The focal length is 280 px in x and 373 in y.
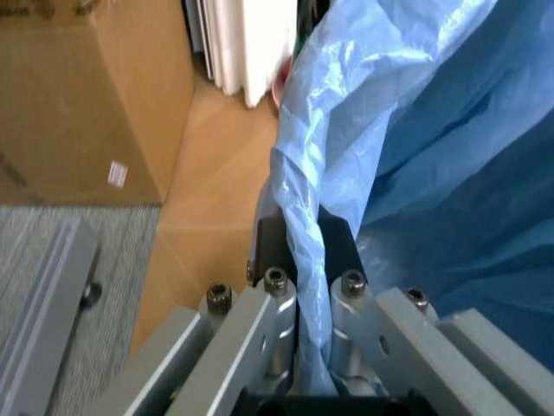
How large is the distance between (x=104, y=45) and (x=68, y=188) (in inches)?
10.80

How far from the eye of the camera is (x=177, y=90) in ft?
2.079

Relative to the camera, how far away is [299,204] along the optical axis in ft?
0.313

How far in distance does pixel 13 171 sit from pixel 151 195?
0.248 m

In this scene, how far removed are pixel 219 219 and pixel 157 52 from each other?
0.886 feet

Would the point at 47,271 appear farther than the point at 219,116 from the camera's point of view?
No

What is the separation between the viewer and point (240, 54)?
67.4 centimetres

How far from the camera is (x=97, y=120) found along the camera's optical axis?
45.2cm

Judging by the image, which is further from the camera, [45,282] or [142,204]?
[142,204]

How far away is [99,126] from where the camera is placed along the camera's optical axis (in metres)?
0.458

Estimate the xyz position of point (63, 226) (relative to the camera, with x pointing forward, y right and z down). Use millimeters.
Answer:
(434, -332, 21)

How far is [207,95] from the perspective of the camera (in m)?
0.762

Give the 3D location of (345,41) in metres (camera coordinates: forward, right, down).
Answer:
(0.104, 0.026, -0.047)

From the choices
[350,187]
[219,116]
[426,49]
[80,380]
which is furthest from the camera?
[219,116]

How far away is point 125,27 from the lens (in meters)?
0.432

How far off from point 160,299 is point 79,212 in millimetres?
251

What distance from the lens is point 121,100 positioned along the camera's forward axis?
0.431m

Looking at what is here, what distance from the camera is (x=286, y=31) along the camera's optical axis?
0.695 meters

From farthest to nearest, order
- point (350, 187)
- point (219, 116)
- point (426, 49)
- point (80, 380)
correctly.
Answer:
point (219, 116)
point (80, 380)
point (350, 187)
point (426, 49)

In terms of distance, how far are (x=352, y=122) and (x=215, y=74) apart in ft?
2.245

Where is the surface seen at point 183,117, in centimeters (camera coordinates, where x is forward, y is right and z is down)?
(68.0, -22.2, -16.7)

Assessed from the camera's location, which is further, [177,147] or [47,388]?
[177,147]

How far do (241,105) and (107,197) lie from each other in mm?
362
